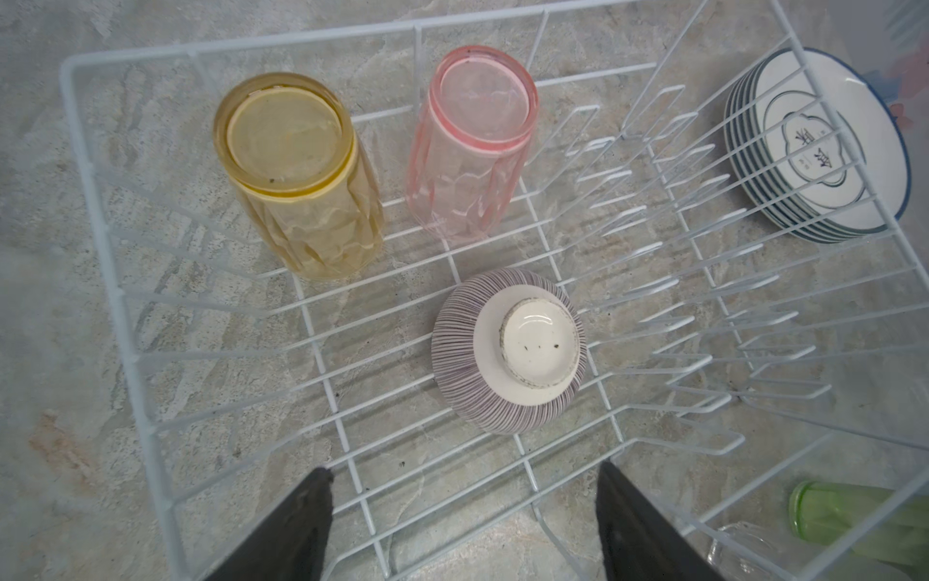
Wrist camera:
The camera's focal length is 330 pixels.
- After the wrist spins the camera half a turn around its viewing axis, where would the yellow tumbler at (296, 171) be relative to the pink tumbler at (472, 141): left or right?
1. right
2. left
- 1
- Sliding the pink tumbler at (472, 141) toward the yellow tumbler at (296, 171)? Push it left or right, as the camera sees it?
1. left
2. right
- 1
